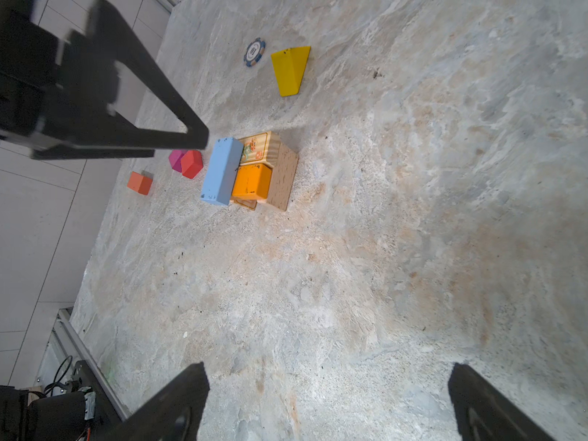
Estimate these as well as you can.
fingertips to the yellow block at pixel (x=290, y=71): 296 mm
forward gap from the gripper tips along the gripper's axis to the poker chip at pixel (x=254, y=52): 367 mm
alignment offset from the tool axis to the poker chip at pixel (x=254, y=52): left 98 mm, up 149 mm
